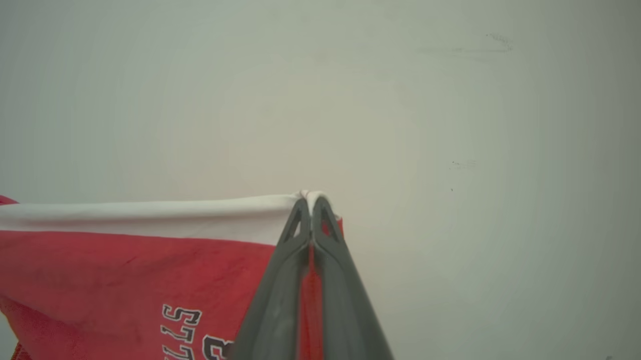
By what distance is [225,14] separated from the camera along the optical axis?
0.680 ft

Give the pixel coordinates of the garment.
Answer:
(125, 270)
